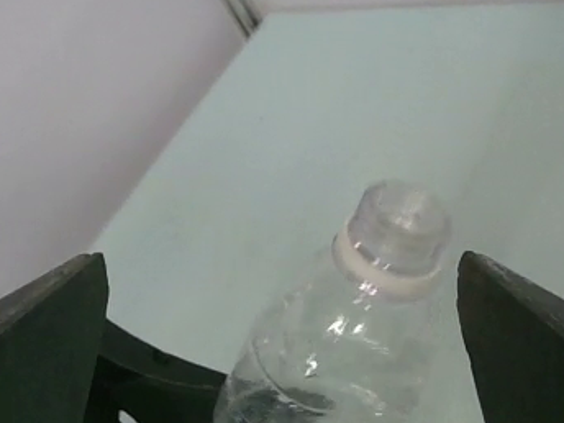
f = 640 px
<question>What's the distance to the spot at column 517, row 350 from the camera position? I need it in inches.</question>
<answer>4.4</answer>
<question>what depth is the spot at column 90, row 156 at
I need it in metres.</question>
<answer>0.846</answer>
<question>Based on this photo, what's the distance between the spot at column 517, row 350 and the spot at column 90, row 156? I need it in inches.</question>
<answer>31.4</answer>
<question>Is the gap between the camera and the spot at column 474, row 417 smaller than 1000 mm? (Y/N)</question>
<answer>Y.</answer>
